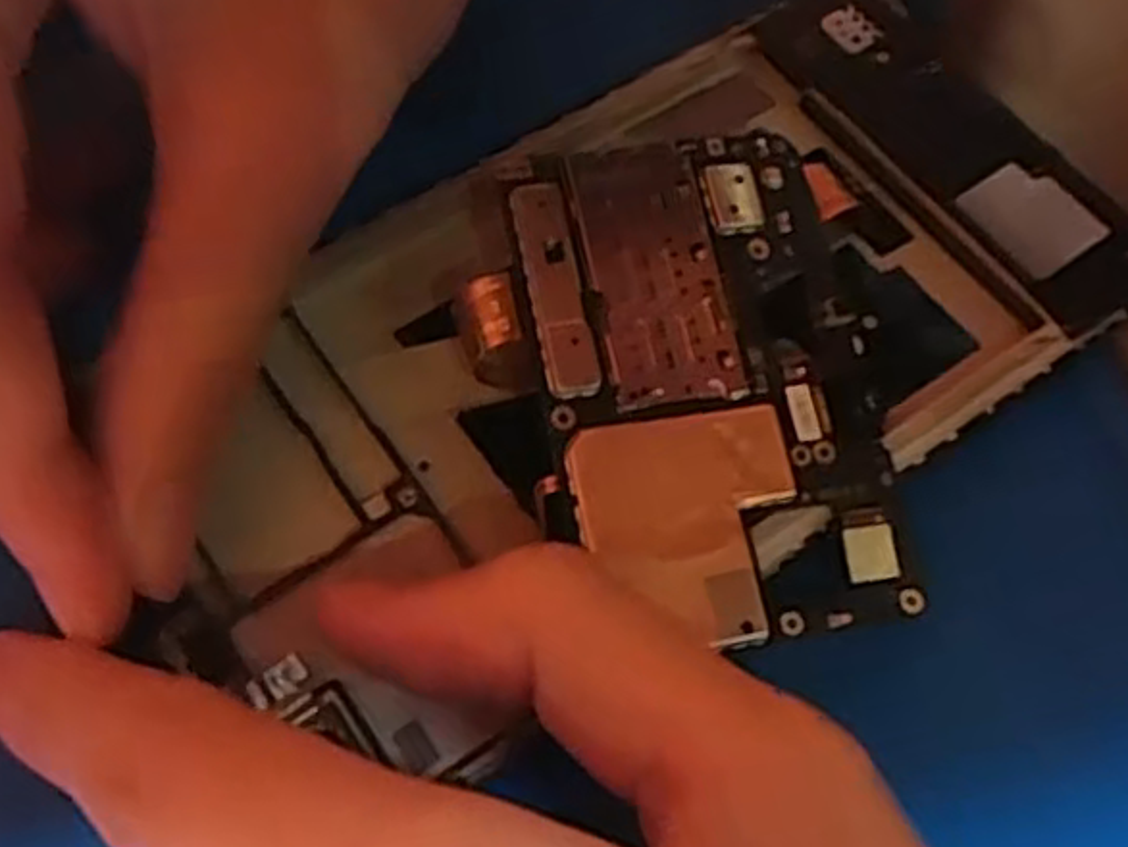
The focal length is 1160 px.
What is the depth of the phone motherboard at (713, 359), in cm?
14.6
